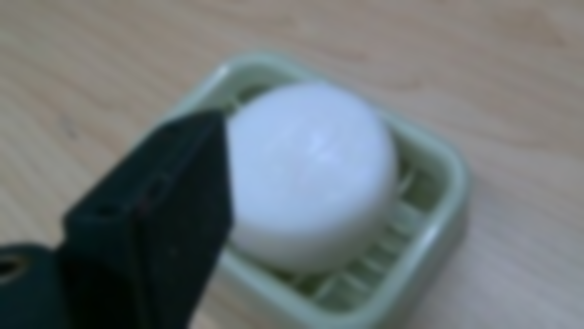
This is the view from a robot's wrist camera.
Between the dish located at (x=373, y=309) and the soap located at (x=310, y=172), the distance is 1.9 in.
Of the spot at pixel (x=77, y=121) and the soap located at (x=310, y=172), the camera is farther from the spot at pixel (x=77, y=121).
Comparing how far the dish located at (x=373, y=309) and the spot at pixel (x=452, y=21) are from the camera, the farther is the spot at pixel (x=452, y=21).
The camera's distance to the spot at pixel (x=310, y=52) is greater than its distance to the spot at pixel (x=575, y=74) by 1.5 in.
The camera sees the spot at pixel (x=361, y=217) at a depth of 7.0 in.
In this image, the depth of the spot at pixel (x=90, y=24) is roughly 12.9 in.
